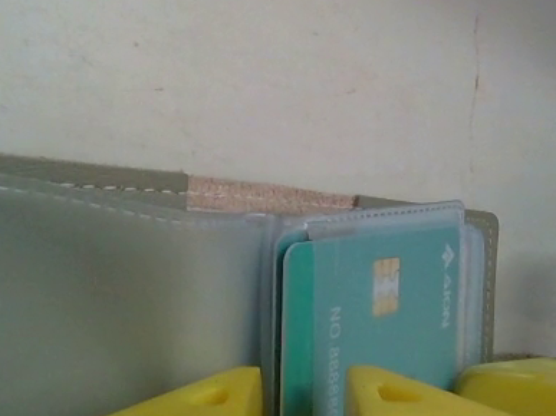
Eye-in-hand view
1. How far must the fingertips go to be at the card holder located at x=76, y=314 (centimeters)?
3.9 cm
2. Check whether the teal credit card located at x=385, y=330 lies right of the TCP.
Yep
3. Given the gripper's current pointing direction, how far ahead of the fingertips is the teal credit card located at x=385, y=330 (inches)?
0.8 in
